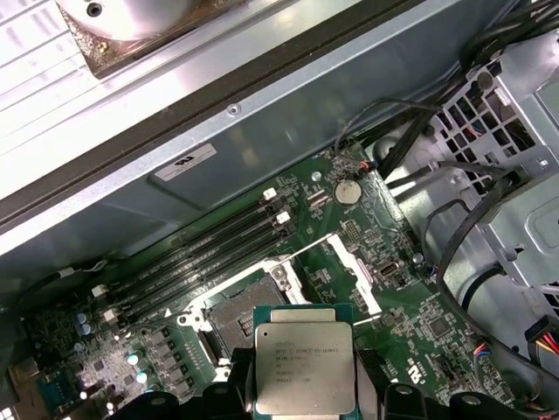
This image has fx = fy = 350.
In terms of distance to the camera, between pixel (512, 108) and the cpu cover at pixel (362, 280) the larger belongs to the cpu cover at pixel (362, 280).
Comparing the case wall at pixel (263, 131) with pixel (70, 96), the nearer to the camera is the case wall at pixel (263, 131).
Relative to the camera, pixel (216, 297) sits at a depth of two hundred sixty-seven millimetres.
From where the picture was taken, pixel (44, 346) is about two hundred sixty-five millimetres away.
